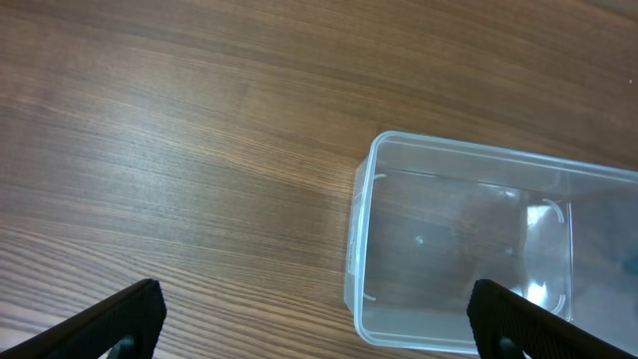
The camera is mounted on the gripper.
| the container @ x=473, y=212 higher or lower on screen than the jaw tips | Higher |
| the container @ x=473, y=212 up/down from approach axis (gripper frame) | Down: 139 millimetres |
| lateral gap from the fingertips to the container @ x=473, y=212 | Right: 189 millimetres |
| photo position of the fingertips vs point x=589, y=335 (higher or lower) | Higher |
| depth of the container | 398 millimetres |
